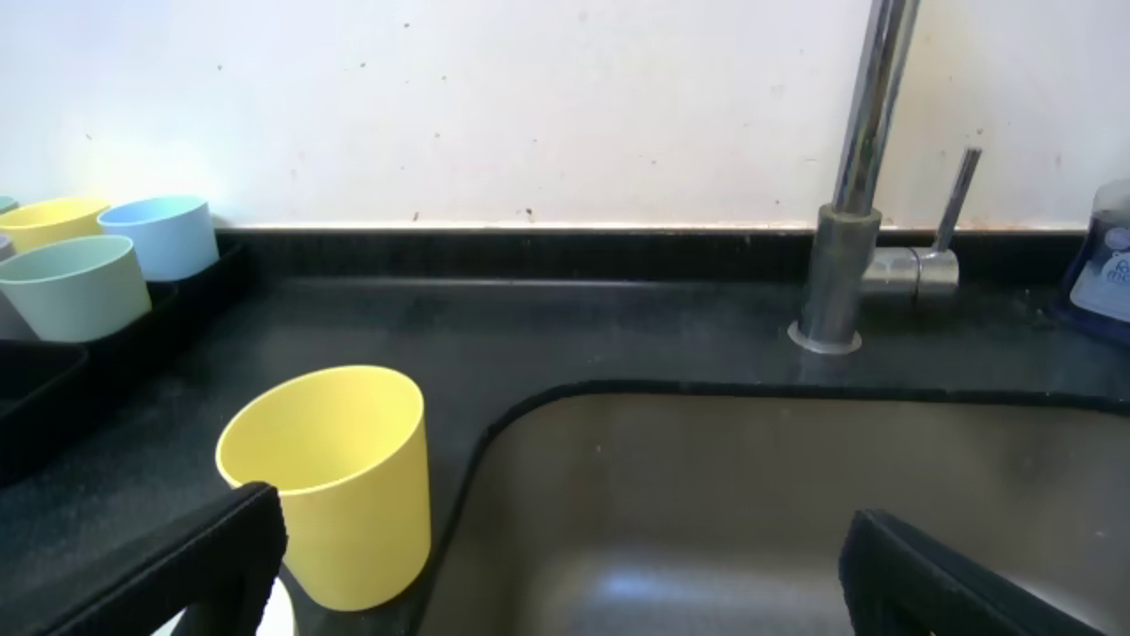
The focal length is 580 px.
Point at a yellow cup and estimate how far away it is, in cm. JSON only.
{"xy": [323, 440], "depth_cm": 25.8}
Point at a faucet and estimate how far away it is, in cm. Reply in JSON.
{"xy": [853, 271], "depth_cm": 36.5}
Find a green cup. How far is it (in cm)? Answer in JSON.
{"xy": [73, 283], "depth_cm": 35.5}
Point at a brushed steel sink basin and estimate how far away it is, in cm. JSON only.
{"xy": [654, 522], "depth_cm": 39.2}
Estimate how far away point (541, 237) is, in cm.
48.3
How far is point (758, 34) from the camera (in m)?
0.406
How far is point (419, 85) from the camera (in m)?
0.446
